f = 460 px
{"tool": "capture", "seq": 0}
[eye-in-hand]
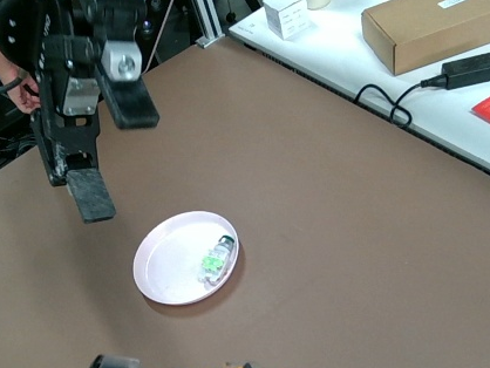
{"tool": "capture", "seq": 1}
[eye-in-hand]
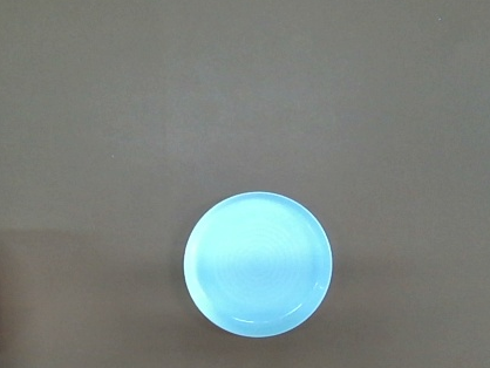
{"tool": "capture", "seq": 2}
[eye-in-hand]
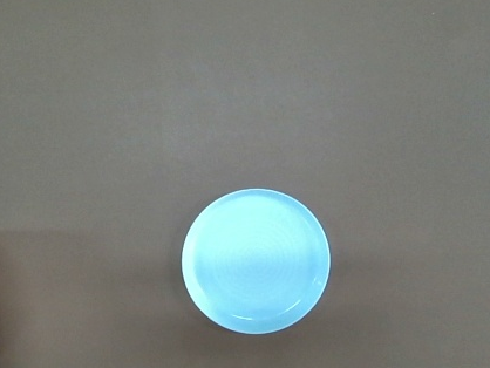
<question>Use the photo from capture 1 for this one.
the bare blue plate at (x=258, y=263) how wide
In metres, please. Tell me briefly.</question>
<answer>0.185 m, roughly.</answer>
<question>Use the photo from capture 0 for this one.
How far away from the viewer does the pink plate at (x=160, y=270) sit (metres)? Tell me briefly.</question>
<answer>About 0.746 m.</answer>
